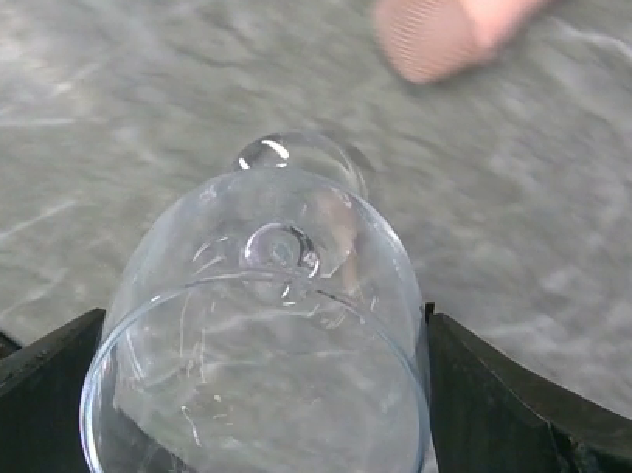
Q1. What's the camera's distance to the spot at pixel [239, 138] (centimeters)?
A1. 29.9 cm

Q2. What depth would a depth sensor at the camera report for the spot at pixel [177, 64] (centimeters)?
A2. 28.9 cm

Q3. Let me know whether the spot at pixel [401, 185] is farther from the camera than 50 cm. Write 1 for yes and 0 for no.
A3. 0

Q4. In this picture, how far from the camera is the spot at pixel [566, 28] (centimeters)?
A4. 29.0 cm

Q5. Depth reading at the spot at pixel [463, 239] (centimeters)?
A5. 31.6 cm

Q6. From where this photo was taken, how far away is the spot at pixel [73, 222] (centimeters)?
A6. 30.8 cm

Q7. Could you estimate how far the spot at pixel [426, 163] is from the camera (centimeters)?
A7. 30.5 cm

